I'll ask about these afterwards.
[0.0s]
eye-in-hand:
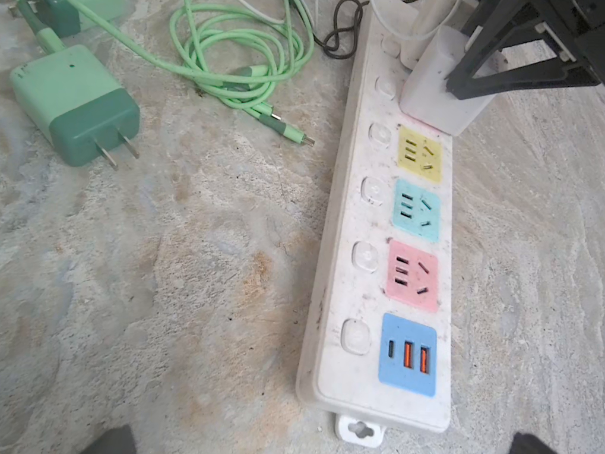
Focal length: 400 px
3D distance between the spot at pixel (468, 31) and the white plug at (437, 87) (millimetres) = 37
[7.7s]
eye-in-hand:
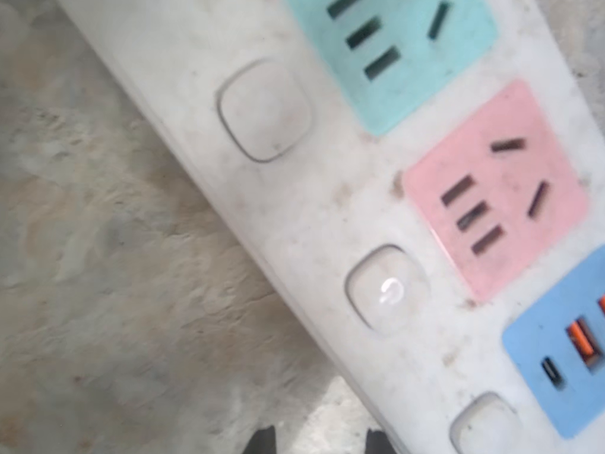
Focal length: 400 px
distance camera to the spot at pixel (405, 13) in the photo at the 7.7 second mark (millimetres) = 80
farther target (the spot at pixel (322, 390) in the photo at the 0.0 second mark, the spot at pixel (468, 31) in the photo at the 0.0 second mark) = spot at pixel (468, 31) in the photo at the 0.0 second mark
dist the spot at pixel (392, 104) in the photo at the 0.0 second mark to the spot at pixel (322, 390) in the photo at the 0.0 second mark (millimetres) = 185
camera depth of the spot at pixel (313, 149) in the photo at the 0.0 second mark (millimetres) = 278
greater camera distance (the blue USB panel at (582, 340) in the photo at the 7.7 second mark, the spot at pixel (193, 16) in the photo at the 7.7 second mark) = blue USB panel at (582, 340) in the photo at the 7.7 second mark
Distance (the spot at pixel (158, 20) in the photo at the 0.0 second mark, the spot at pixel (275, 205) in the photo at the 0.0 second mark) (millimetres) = 146
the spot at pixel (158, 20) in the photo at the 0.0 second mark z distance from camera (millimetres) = 274
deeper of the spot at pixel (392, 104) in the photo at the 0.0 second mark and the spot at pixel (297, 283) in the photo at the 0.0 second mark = spot at pixel (392, 104) in the photo at the 0.0 second mark
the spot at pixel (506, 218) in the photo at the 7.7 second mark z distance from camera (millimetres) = 90
